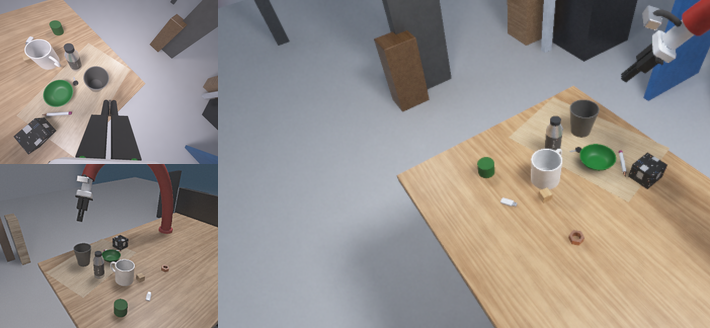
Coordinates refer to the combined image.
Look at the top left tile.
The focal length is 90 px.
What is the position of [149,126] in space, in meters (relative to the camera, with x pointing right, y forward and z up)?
(0.546, 1.155, -0.595)

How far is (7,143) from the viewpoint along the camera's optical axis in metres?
0.27

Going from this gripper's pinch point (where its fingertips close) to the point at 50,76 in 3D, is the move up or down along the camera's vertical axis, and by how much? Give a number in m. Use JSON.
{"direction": "up", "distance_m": 0.071}

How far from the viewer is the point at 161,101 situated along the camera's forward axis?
1297 millimetres

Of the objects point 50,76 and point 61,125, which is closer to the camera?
point 61,125

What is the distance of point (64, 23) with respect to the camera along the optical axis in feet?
1.51

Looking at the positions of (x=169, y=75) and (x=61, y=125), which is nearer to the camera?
(x=61, y=125)

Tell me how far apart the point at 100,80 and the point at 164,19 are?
251.1 cm

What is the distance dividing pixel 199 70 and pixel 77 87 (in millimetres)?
2241

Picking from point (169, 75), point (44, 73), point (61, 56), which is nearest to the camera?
point (44, 73)

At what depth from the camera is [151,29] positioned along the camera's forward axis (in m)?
1.79

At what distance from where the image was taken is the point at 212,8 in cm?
96.5

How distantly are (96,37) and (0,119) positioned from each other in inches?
19.49

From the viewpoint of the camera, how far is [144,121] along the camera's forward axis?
1.17 metres

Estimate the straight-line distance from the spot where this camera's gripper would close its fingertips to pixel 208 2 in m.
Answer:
1.63

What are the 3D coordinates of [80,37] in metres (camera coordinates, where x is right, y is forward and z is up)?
(-0.146, 0.447, 0.227)

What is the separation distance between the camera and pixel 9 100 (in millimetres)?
310

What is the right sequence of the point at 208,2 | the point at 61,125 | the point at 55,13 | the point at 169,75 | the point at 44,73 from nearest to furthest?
1. the point at 61,125
2. the point at 44,73
3. the point at 55,13
4. the point at 208,2
5. the point at 169,75

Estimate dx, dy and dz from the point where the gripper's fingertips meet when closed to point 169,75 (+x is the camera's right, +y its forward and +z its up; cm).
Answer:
(103.7, 130.6, 16.0)

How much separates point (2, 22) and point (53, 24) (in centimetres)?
24.7

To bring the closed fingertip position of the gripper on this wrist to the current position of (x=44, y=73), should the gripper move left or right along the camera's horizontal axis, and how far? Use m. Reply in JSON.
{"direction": "left", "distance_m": 0.268}

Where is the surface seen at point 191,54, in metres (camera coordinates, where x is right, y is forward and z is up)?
(1.654, 1.740, 0.549)

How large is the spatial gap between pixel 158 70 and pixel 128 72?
1.30m

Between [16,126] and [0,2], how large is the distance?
2.36 metres

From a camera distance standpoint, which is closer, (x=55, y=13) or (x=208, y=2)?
(x=55, y=13)

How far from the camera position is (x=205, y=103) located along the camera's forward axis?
4.631 feet

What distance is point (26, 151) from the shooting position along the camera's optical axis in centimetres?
23.2
